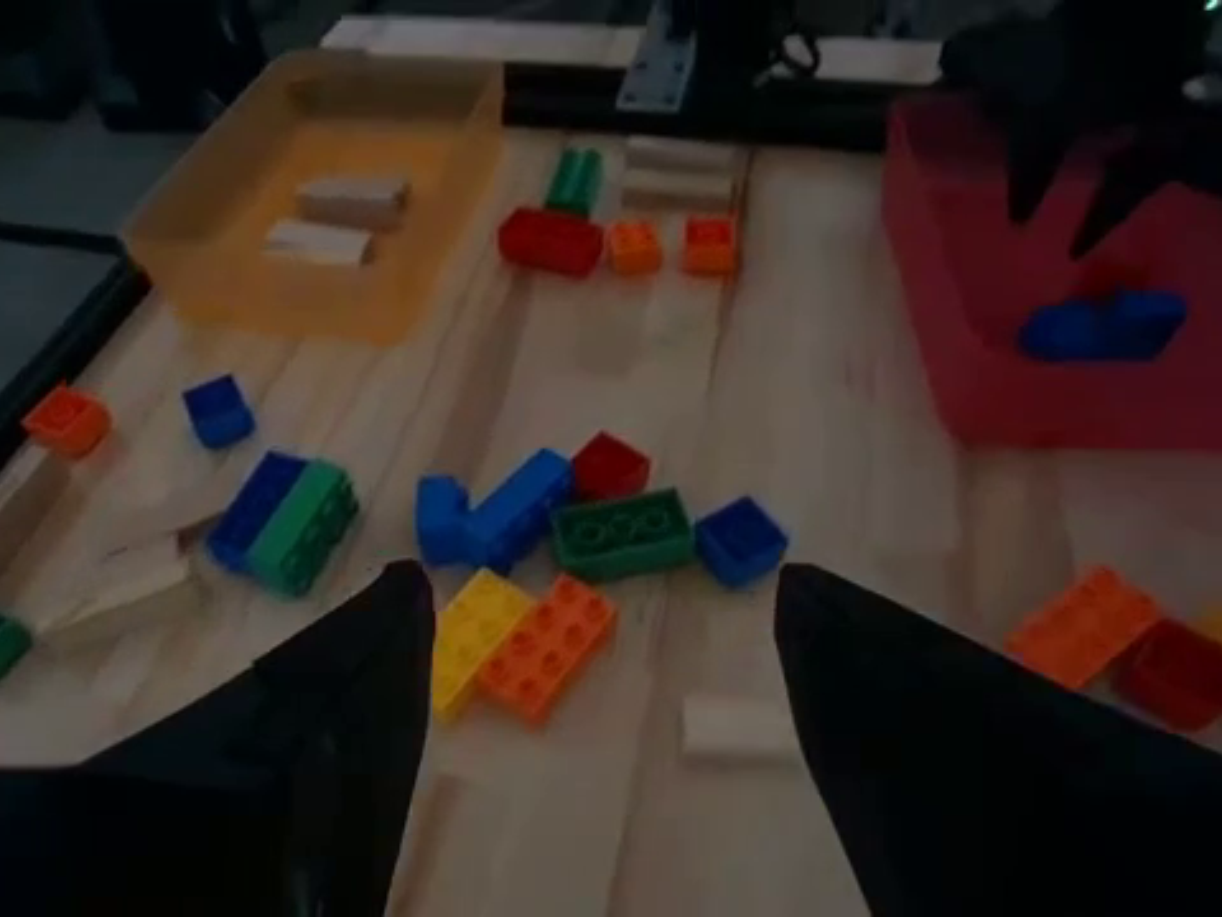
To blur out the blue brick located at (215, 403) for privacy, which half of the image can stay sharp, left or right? Right
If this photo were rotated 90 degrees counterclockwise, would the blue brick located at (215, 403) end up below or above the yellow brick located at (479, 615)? Below
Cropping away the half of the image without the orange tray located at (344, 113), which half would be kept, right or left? Left
